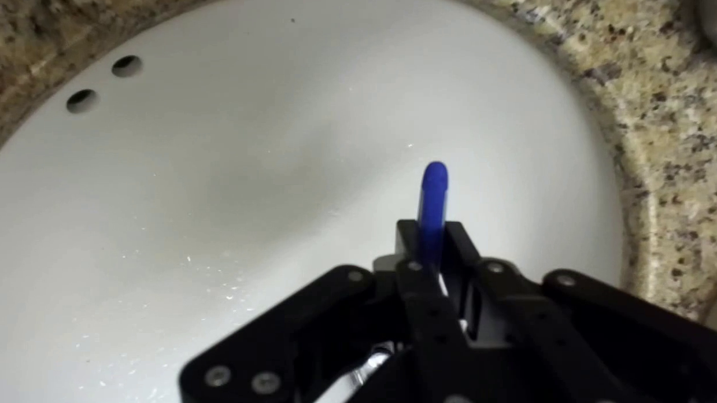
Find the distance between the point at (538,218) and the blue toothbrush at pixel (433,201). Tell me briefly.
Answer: Around 0.143 m, point to point.
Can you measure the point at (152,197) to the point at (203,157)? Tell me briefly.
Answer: Close to 0.038 m.
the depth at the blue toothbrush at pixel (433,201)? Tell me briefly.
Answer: That's 0.155 m.
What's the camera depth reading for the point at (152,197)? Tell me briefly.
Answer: Roughly 0.250 m.
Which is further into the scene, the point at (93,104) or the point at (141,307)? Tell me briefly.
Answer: The point at (141,307) is more distant.
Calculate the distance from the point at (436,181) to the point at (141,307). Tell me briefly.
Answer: The distance is about 0.207 m.
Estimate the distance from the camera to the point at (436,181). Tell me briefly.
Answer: Approximately 0.155 m.
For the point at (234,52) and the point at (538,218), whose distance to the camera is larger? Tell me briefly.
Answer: The point at (538,218), I'd say.
